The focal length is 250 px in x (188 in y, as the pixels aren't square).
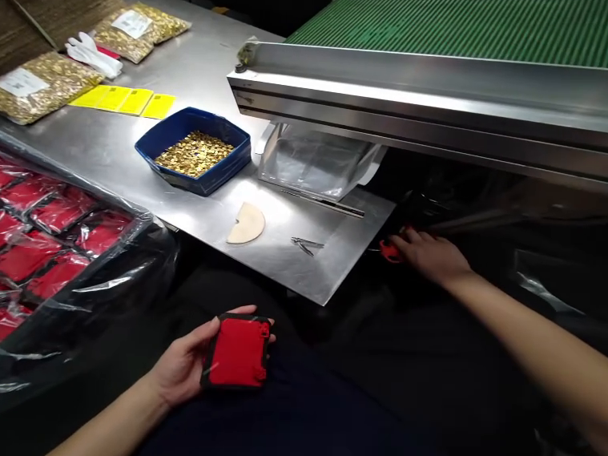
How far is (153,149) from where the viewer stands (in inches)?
16.13

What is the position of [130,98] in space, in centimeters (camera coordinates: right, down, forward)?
(-37.8, -37.5, 46.6)

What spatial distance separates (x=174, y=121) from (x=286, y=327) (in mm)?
522

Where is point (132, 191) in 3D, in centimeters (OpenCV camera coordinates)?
(-32.3, -9.1, 42.6)

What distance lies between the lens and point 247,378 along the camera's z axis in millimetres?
322

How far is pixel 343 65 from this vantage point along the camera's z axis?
1.041ft

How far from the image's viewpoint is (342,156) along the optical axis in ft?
1.678

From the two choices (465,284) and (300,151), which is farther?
(300,151)

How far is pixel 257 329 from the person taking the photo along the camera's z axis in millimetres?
350

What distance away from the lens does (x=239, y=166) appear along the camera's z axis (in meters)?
0.456

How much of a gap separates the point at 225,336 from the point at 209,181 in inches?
11.85

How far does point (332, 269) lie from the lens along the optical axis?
45.3cm

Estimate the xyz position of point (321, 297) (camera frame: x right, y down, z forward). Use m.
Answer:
(0.024, 0.147, 0.442)

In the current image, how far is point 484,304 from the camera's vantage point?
40.4 centimetres

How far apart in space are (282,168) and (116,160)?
1.083ft

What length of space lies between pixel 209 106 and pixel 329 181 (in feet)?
1.124

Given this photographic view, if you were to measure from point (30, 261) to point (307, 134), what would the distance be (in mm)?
563

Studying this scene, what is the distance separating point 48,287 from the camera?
33.2 centimetres

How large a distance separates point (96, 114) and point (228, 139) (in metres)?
0.309
